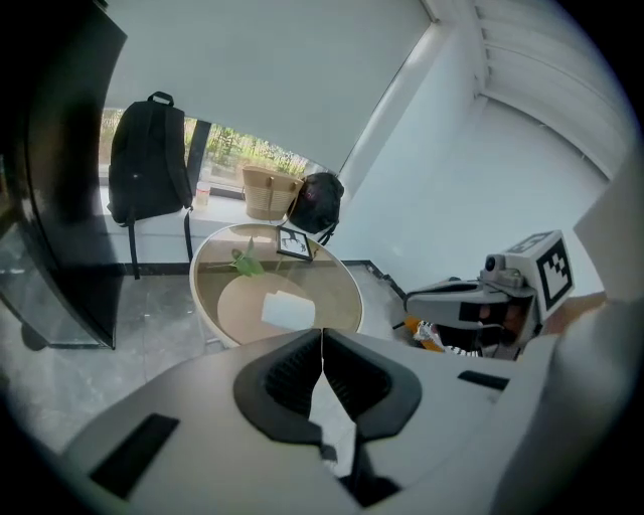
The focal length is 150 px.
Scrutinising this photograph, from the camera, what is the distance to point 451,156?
1317mm

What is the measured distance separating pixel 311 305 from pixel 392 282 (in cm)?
184.6

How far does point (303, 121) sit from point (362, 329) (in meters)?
1.573

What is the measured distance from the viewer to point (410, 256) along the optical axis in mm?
1794

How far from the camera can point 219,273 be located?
0.407m

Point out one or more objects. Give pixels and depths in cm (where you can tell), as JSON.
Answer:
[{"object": "woven basket", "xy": [269, 190], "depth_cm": 78.9}, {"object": "backpack", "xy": [150, 160]}, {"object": "black bag", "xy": [317, 200], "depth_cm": 88.3}, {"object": "green sprig", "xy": [245, 263], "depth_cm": 43.6}]

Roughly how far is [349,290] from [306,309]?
300 mm

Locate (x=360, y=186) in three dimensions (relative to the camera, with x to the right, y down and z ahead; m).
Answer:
(0.285, -0.523, 1.073)

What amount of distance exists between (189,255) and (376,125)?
5.104 feet

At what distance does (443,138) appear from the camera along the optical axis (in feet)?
3.644

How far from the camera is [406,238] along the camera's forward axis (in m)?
1.817

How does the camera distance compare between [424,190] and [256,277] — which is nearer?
[256,277]

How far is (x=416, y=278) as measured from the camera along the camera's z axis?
1.747 metres

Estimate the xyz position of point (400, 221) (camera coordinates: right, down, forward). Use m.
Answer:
(1.005, -0.439, 1.813)

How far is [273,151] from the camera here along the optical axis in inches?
36.26

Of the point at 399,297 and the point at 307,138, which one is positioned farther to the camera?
the point at 399,297

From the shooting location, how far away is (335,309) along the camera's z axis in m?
0.538

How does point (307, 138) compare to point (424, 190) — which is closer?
point (307, 138)
